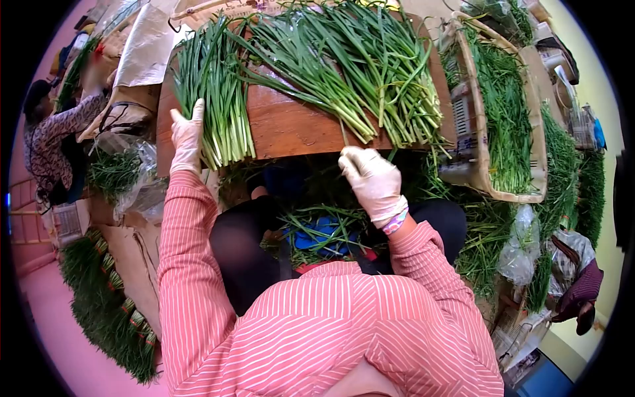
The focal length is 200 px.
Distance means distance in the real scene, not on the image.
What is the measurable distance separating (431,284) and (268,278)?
314 millimetres

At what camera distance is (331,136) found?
0.398 meters

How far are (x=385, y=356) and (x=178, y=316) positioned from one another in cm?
22.6

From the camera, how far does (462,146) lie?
0.512 meters

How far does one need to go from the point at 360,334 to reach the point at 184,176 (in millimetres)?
337

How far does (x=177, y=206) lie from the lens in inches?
10.35

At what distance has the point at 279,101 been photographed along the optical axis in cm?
38.8

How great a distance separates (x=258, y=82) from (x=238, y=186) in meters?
0.479

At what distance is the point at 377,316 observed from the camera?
18.8 cm

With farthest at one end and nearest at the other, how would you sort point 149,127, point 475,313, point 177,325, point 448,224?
point 149,127
point 448,224
point 475,313
point 177,325

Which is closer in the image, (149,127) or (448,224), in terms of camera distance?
(448,224)

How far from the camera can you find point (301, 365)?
0.472 ft

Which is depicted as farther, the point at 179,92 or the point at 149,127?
the point at 149,127

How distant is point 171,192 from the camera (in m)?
0.266

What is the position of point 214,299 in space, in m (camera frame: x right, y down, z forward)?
(-0.140, 0.130, 0.219)

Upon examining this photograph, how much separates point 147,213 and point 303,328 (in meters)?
1.028

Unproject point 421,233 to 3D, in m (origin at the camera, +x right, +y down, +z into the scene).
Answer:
(0.164, 0.052, 0.297)

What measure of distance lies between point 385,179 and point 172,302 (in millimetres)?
337

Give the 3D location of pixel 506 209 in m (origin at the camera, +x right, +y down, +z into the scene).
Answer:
(0.965, 0.043, 0.716)

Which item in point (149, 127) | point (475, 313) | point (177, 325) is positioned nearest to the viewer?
point (177, 325)

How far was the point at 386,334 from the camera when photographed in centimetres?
16.7

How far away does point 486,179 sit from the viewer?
0.401 metres
